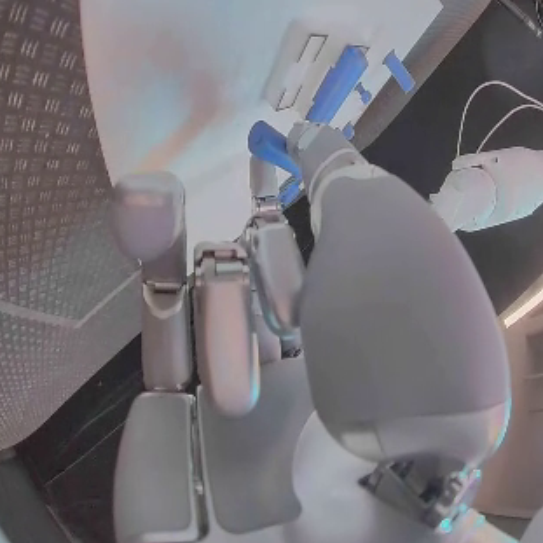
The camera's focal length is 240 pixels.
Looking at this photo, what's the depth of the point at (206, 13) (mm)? 73 mm.
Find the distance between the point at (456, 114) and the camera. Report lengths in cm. 48.3 cm.
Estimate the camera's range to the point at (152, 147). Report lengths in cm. 11.9 cm.
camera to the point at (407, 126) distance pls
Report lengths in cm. 62.4 cm.
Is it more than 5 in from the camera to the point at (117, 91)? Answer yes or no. No.
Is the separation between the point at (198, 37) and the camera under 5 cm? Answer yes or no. No.
